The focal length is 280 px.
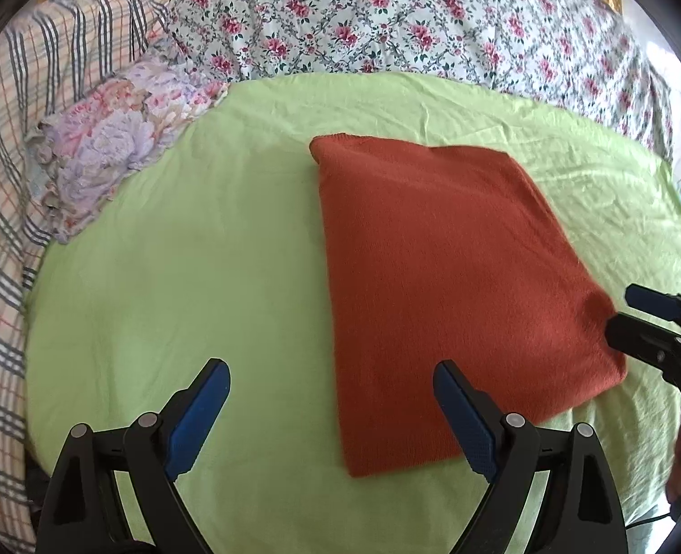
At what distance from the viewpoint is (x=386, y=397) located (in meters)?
0.14

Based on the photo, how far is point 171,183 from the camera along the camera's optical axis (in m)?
0.33

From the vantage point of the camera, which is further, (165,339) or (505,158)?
(505,158)

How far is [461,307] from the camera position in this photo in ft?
0.53

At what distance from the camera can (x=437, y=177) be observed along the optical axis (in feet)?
0.79

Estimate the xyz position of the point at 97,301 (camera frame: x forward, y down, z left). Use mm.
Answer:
(208, 23, 254)

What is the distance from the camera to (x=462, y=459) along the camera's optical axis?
0.13 metres

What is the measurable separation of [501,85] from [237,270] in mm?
576

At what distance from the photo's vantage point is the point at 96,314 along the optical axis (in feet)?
0.65

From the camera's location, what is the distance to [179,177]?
0.33 metres

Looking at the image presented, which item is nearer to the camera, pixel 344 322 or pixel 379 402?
pixel 379 402

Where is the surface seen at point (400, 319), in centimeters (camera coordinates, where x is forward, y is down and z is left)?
(16.0, 2.5, -3.6)

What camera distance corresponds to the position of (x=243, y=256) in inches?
9.36

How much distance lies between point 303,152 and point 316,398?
0.954 feet

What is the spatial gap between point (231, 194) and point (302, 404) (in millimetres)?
245

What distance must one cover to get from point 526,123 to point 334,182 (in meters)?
0.42

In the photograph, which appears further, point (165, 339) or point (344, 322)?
point (165, 339)
